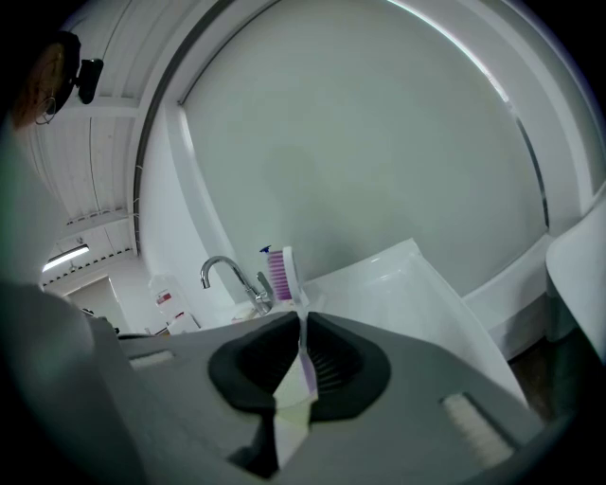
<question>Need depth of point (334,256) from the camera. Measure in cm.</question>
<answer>55.2 cm</answer>
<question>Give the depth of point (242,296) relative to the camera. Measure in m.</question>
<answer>0.700 m</answer>
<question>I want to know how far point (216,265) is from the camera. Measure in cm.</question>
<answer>65.2 cm</answer>
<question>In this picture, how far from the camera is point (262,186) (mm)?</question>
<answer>598 mm</answer>
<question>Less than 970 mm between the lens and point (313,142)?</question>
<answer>yes</answer>
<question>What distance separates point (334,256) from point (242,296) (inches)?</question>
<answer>20.6 in</answer>
